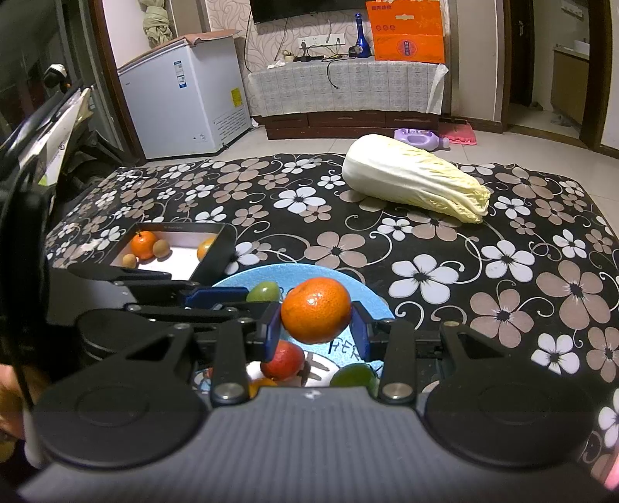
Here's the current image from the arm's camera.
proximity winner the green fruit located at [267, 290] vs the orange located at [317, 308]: the orange
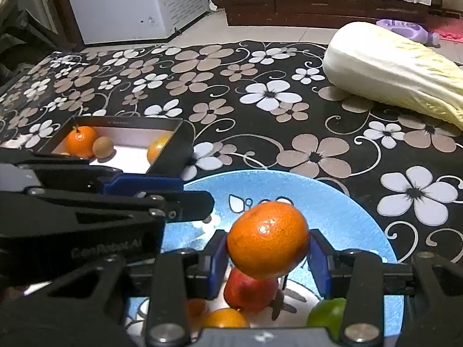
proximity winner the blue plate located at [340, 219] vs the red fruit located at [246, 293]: the red fruit
